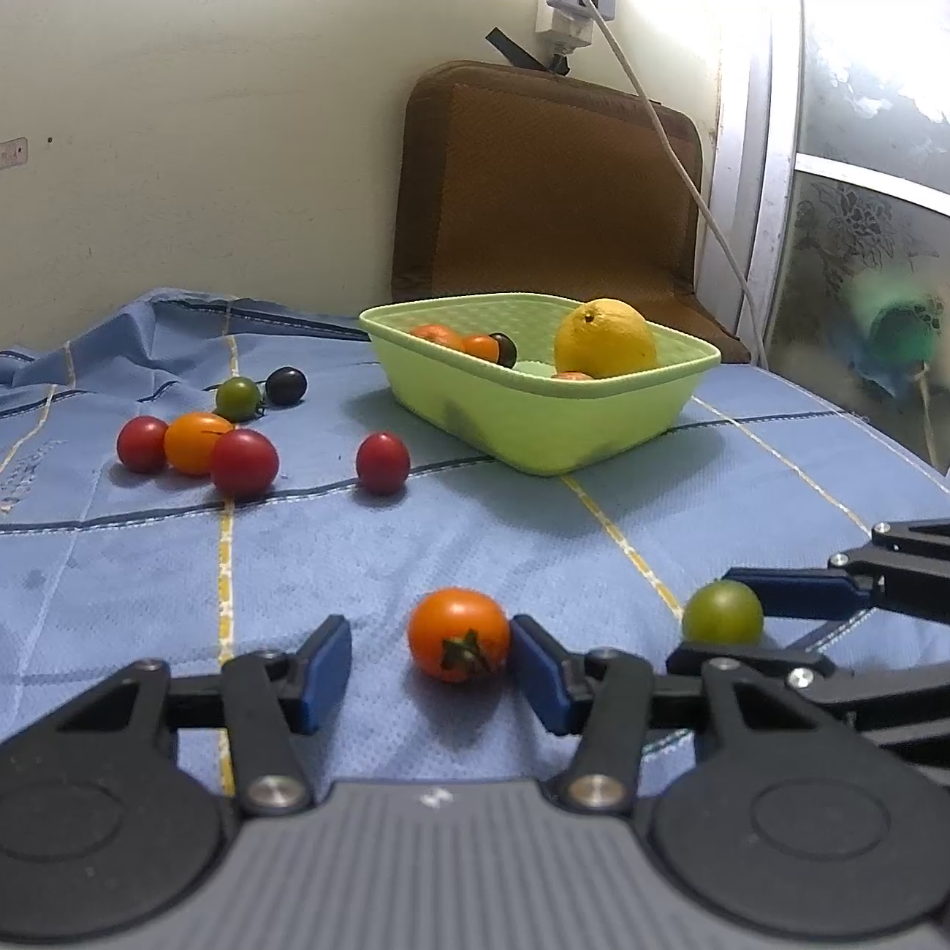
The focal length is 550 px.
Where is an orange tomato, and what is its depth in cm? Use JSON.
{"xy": [457, 634], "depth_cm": 13.6}
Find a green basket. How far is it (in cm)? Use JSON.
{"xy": [538, 424], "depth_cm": 22.7}
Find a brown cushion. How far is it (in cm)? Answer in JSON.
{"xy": [541, 183], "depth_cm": 43.8}
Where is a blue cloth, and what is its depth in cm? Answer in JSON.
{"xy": [75, 568], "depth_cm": 17.8}
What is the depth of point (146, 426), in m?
0.233
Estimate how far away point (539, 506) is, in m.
0.229
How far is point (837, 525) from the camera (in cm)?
22.5
